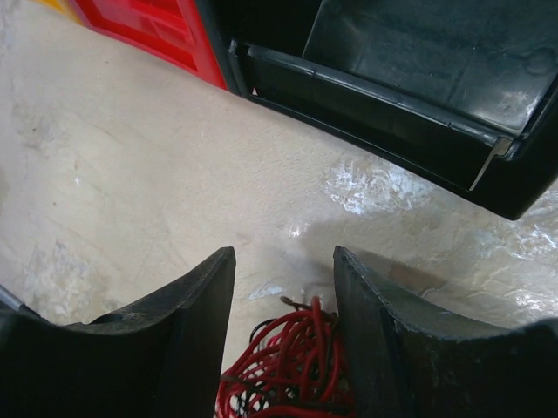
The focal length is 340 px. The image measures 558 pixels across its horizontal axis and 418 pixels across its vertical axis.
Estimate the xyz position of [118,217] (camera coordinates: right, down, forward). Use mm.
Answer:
(-123, 2, 251)

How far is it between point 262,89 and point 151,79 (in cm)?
12.2

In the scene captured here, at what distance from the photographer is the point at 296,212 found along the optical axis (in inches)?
6.80

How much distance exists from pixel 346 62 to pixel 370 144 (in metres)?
0.055

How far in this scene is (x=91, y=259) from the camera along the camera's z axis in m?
0.275

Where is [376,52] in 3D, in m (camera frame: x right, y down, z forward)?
(0.038, -0.068, 0.144)

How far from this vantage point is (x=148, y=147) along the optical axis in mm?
227

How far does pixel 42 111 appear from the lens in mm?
297

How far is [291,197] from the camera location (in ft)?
0.568

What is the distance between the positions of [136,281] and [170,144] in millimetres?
103

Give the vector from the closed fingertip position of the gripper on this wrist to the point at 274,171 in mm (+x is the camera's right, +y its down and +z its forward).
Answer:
(-5, -40, 28)

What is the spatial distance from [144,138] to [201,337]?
0.175 metres

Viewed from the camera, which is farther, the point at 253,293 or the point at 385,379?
the point at 253,293

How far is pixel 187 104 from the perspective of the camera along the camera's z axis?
8.11 inches

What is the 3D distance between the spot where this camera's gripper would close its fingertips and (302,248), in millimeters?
25

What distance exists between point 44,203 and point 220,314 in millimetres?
277

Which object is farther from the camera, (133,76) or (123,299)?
(123,299)

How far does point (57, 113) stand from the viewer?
0.935 feet

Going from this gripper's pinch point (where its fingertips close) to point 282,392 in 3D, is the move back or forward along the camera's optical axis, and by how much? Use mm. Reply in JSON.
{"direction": "back", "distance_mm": 25}

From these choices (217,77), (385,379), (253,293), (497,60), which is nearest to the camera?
(385,379)

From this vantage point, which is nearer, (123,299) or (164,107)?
(164,107)

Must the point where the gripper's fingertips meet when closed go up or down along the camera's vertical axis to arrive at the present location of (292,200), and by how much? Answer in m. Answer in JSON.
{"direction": "up", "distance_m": 0.025}

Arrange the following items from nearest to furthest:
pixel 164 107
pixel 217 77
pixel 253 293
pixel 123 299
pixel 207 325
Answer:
pixel 207 325 < pixel 217 77 < pixel 253 293 < pixel 164 107 < pixel 123 299

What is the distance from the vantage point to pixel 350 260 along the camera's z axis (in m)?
0.123

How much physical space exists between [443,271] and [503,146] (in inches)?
2.61

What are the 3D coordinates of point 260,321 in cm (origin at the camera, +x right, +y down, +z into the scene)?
(-1.4, 5.9, 19.0)

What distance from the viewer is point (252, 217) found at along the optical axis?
0.187 metres
